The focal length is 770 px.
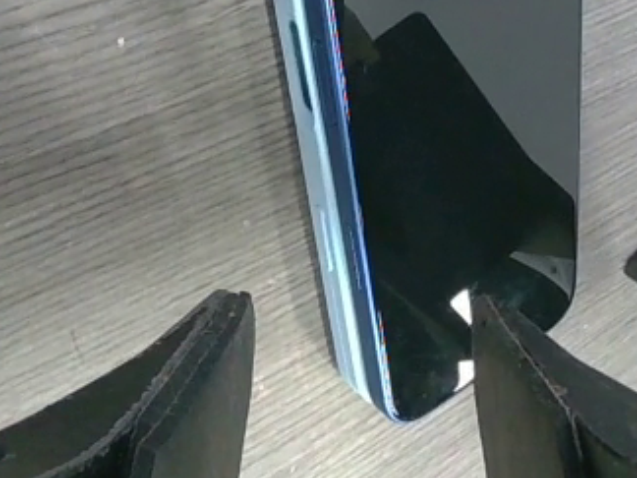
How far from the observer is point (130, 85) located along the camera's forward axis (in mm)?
146

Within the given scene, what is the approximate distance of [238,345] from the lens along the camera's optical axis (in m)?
0.133

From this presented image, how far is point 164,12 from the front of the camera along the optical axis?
14.3cm

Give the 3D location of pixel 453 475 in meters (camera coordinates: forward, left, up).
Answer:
(0.259, -0.045, -0.079)

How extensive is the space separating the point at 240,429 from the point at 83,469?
0.071 meters

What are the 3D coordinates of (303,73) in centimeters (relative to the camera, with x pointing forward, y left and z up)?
(15.0, 0.3, 3.2)

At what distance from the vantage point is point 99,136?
147 mm

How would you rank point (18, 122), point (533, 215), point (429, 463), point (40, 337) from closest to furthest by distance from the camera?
point (18, 122) < point (40, 337) < point (533, 215) < point (429, 463)

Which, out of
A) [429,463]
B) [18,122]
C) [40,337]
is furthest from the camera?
[429,463]

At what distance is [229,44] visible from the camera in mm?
152

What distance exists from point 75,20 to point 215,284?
6.5 cm

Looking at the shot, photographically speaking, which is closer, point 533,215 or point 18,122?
point 18,122

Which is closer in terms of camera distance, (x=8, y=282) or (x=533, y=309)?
(x=8, y=282)

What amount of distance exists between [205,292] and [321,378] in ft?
0.156

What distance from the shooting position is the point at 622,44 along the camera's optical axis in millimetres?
213

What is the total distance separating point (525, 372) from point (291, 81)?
81 millimetres

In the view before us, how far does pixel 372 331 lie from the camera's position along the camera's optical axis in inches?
7.18

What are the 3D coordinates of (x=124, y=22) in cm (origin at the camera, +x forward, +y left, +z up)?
(14.0, 3.5, 3.9)

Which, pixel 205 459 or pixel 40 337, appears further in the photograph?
pixel 40 337

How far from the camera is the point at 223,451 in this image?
0.397 ft

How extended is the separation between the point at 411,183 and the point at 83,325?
2.97 inches

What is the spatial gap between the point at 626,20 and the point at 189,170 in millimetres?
132

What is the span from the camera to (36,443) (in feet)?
0.254
